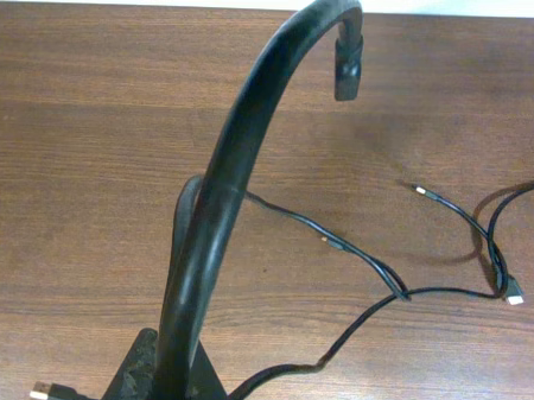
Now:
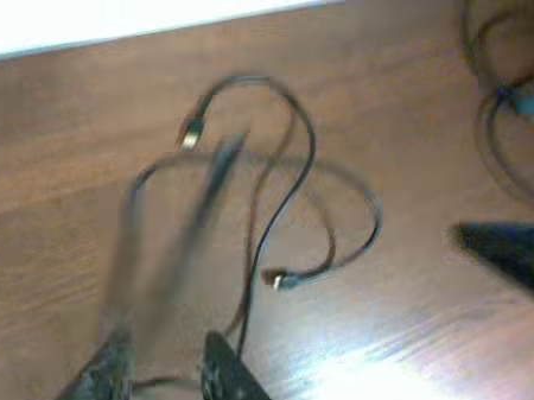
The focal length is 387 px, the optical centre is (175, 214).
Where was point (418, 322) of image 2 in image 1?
out of view
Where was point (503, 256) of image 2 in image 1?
moved
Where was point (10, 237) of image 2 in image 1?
[275, 128]
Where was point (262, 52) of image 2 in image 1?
[501, 52]
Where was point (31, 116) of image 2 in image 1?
[310, 55]
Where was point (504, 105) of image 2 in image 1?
out of view
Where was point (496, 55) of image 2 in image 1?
out of view
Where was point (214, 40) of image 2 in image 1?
[461, 34]
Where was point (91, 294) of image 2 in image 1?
[317, 183]
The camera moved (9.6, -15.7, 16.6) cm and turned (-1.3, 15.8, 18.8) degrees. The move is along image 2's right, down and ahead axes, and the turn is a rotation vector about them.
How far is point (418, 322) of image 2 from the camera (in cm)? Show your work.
Same point in image 1: out of view, so can't triangulate
Depth ≈ 42.1 cm
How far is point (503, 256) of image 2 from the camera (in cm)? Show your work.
Same point in image 1: it moved, so can't triangulate
Depth ≈ 14.6 cm
